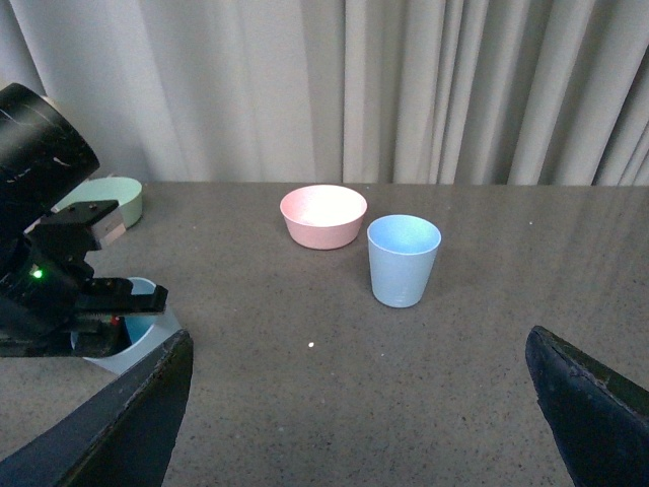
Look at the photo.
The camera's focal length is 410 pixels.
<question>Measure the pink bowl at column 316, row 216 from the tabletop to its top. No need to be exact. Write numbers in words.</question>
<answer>Forty-three millimetres</answer>
